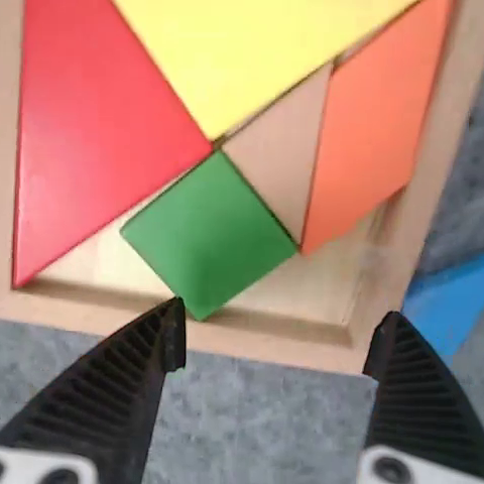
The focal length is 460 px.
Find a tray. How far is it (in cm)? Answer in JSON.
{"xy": [40, 304], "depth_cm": 14.0}
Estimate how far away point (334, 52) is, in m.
0.117
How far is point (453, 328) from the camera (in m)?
0.143
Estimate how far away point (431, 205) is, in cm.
13.2
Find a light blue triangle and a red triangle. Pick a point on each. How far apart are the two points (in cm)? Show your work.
Light blue triangle: pixel (453, 296), depth ~ 13.9 cm
Red triangle: pixel (91, 151), depth ~ 12.7 cm
Offset in the image plane ~ 11.4 cm
Depth offset = 13.9 - 12.7 = 1.2 cm
Distance = sqrt(offset in the image plane**2 + depth offset**2) = sqrt(11.4**2 + 1.2**2) = 11.5 cm
